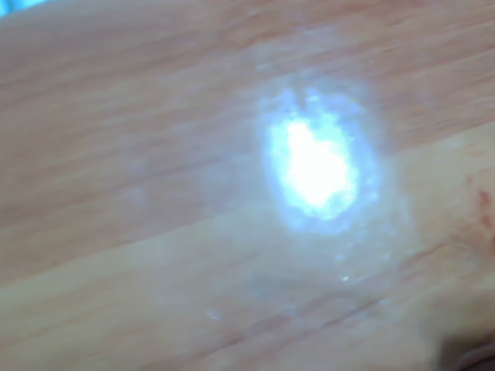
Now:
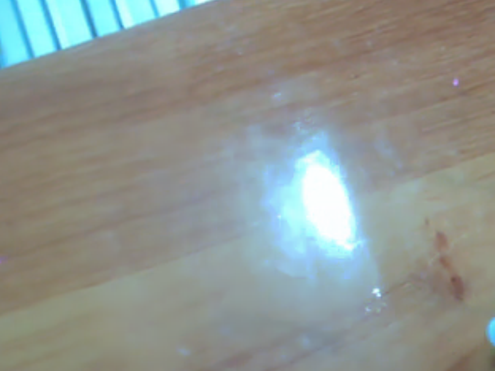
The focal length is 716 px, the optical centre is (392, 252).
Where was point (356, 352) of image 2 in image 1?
[396, 316]
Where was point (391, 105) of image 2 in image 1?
[434, 54]
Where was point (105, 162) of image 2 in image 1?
[129, 113]
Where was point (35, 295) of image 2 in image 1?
[57, 255]
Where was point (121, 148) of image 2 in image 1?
[146, 98]
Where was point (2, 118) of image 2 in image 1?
[18, 64]
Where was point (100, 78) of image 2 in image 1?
[123, 22]
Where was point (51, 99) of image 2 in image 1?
[70, 44]
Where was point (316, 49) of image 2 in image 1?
out of view
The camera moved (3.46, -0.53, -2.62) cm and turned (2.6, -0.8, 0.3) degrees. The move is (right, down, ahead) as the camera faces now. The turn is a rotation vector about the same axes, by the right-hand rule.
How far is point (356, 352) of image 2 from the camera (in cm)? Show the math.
Same point in image 1: (396, 316)
Lens distortion: small
Without the rotation = (396, 316) rotated by (-2.6, 0.8, -0.3) degrees = (406, 349)
Parallax in x = 406 - 356 = 50 px
Pixels from centre = 406 - 392 = 14 px
Depth = (focal length * move right - pixels from centre * move ahead) / parallax = (716 * 3.46 - 14 * (-2.62)) / 50 = (2477.36 - (-36.68)) / 50 = 2514.04 / 50 = 50.3 cm
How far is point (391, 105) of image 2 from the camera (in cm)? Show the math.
Same point in image 1: (434, 54)
Lens distortion: small
Without the rotation = (434, 54) rotated by (-2.6, 0.8, -0.3) degrees = (443, 88)
Parallax in x = 443 - 391 = 52 px
Pixels from centre = 443 - 392 = 51 px
Depth = (focal length * move right - pixels from centre * move ahead) / parallax = (716 * 3.46 - 51 * (-2.62)) / 52 = (2477.36 - (-133.62)) / 52 = 2610.98 / 52 = 50.2 cm
